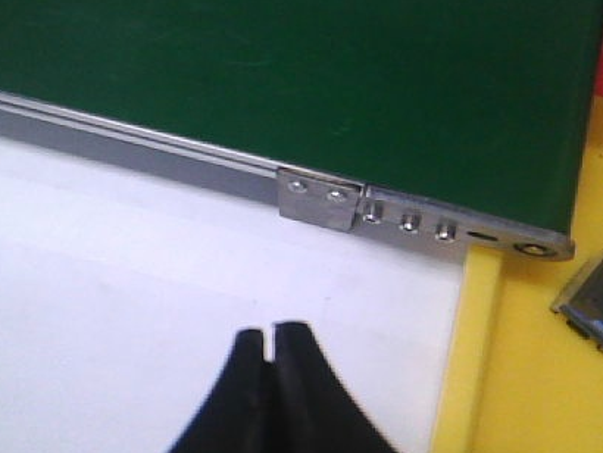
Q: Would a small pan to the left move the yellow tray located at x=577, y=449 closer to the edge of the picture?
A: yes
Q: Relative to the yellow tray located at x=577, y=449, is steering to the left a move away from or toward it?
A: away from
